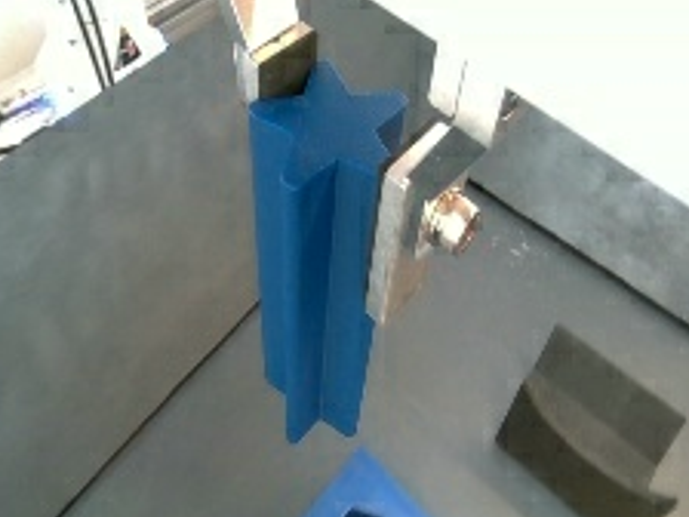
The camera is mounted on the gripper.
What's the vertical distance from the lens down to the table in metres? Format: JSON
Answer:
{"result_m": 0.404}
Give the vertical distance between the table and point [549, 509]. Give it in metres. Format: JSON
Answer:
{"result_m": 0.000}
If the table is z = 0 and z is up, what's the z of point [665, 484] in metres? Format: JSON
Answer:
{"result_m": 0.000}
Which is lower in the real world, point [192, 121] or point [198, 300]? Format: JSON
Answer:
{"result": "point [198, 300]"}
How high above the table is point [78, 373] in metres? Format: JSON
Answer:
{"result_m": 0.056}
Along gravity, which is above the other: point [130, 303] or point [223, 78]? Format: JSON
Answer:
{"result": "point [223, 78]"}
